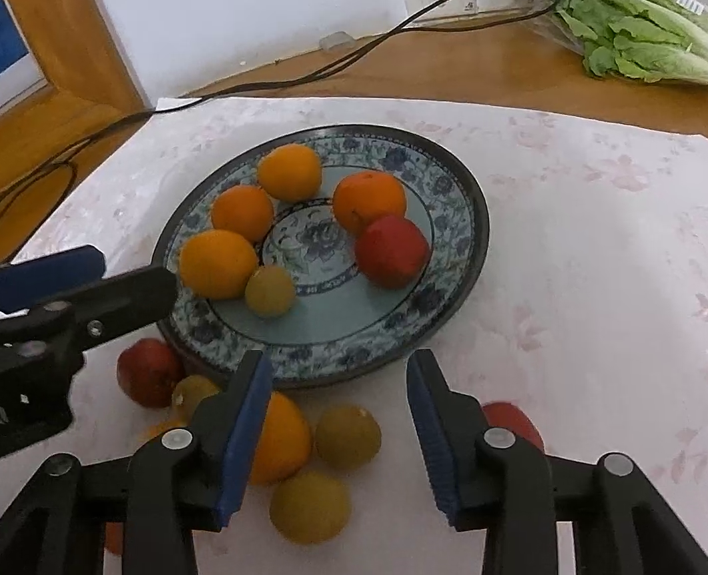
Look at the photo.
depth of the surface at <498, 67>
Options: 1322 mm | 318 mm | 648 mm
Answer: 318 mm
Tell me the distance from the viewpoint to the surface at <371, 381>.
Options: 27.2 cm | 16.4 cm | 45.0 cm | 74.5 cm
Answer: 16.4 cm
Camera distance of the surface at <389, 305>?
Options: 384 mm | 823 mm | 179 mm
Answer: 179 mm
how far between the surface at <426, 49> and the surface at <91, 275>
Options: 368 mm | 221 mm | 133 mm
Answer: 368 mm
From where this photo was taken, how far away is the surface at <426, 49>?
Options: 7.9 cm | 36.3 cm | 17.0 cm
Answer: 36.3 cm
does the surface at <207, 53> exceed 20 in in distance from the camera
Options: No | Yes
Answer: No
